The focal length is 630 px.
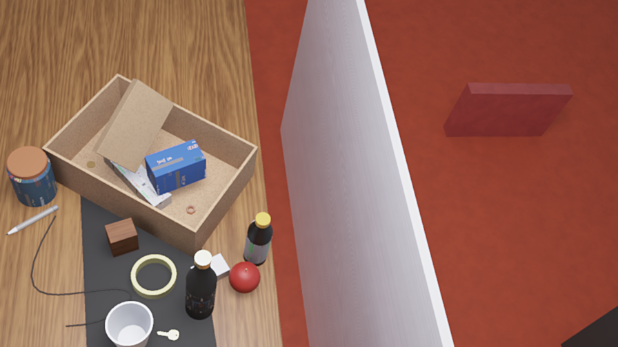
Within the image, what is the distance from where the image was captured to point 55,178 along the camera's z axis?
1.425 m

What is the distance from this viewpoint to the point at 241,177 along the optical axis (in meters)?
1.432

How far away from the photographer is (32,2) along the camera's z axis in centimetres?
172.8

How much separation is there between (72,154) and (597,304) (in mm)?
2070

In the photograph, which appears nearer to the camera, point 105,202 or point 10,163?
point 10,163

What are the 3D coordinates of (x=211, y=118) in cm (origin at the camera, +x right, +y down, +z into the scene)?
(-24.8, -14.1, 161.2)

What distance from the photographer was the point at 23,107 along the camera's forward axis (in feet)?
5.032

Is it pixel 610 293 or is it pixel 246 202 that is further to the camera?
pixel 610 293

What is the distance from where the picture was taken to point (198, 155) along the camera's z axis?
1399 millimetres

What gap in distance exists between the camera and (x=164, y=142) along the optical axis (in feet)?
5.061

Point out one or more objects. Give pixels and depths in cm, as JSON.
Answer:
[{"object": "bottle", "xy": [258, 239], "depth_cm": 130.4}, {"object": "jar", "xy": [32, 176], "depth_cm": 129.9}, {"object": "block", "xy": [122, 237], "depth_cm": 131.3}]

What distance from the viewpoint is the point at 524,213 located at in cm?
270.4

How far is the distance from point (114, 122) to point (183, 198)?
25.0cm

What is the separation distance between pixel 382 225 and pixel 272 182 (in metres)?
1.190

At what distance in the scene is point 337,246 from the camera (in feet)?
5.971

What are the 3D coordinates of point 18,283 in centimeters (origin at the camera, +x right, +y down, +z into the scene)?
(-59.3, 22.5, 129.3)

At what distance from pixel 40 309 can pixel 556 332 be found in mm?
1902

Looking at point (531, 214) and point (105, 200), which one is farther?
point (531, 214)
